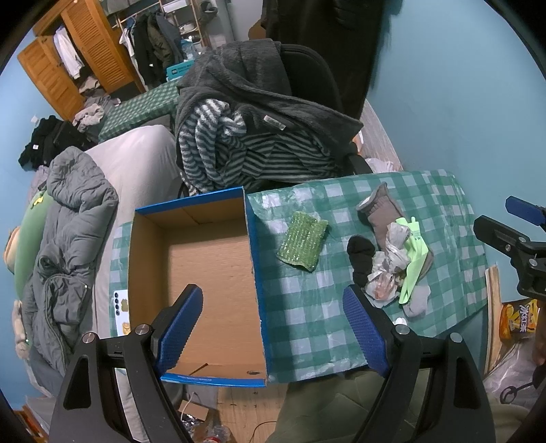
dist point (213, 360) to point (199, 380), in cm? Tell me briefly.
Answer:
The distance from point (213, 360) to point (199, 380) is 10.9 centimeters.
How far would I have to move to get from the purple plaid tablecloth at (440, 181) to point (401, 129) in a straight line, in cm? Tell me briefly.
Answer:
I don't see a purple plaid tablecloth.
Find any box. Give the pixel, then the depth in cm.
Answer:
(205, 273), 40.1 centimeters
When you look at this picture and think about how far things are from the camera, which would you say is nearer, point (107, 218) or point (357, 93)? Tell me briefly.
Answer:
In the comparison between point (107, 218) and point (357, 93), the closer to the camera is point (107, 218).
